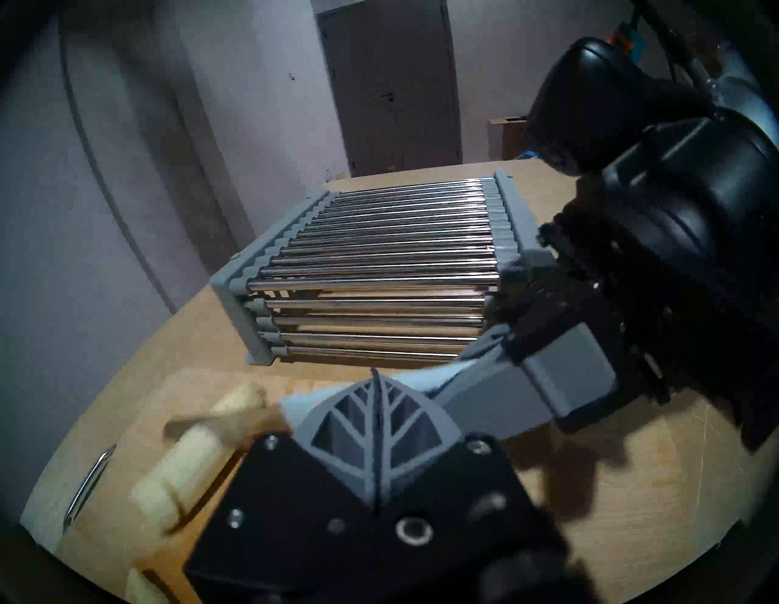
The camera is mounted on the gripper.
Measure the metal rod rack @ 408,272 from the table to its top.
About 0.08 m.

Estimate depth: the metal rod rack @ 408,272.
About 0.19 m.

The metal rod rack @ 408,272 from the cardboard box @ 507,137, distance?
About 3.47 m.

